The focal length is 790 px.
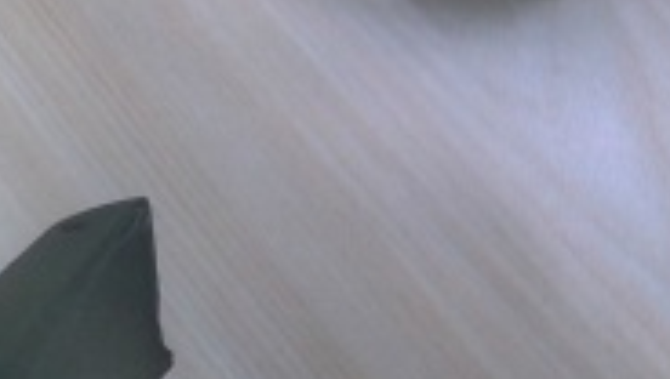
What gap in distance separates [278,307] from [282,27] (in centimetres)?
6.4

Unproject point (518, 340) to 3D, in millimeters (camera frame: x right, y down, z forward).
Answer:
(42, 35, 179)

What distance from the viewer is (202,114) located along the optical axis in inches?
7.22

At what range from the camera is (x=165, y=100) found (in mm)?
184

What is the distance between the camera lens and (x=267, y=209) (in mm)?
183

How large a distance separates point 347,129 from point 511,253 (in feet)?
0.153

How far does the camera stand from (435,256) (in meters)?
0.180

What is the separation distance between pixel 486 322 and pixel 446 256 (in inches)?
0.69

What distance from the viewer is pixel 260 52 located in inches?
7.16

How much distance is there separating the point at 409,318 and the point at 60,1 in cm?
10.8

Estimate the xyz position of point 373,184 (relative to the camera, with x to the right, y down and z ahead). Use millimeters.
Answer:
(9, -1, 181)

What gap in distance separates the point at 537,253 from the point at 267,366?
0.067m

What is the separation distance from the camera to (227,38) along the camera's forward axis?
18.2cm

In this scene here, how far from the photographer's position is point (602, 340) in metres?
0.177

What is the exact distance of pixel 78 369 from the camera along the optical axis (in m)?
0.077

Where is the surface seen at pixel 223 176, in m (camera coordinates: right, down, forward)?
(-0.025, -0.003, 0.183)

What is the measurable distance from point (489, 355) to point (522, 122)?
0.176 feet

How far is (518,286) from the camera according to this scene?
178mm
